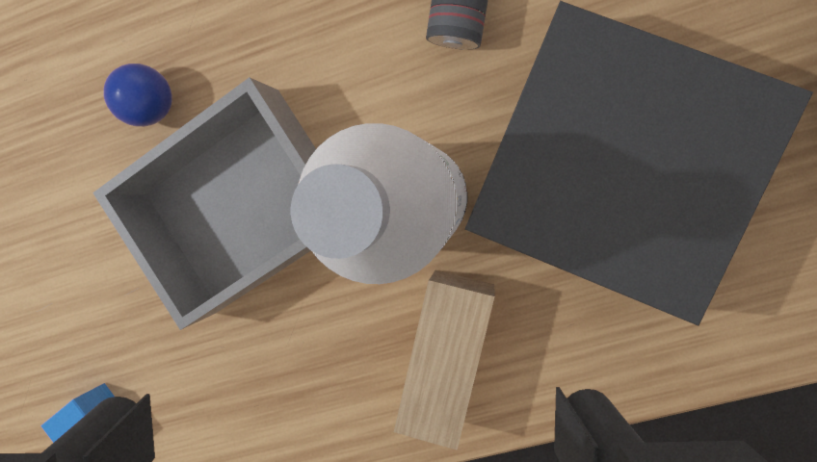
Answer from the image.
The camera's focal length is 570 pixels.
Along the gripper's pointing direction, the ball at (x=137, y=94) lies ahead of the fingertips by 235 millimetres.
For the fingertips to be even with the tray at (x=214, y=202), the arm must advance 259 millimetres.
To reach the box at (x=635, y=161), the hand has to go right.
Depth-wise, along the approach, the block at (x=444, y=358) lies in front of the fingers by 192 millimetres.
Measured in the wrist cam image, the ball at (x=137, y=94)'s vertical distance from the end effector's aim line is 94 millimetres up.
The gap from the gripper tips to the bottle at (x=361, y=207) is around 70 millimetres.
